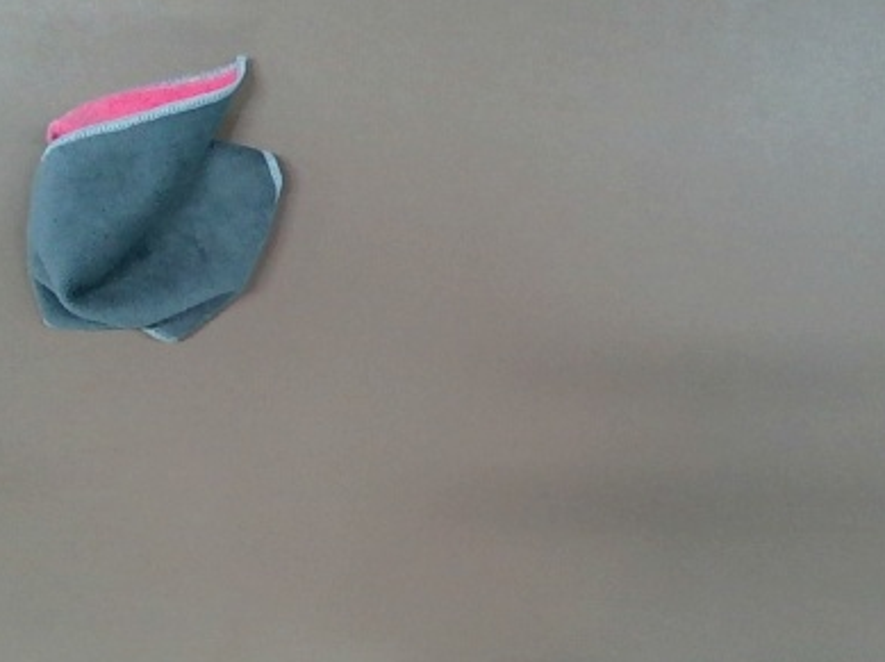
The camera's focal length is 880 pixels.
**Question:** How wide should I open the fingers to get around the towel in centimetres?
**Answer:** About 15.8 centimeters

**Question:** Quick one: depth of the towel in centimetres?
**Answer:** About 52.8 centimeters

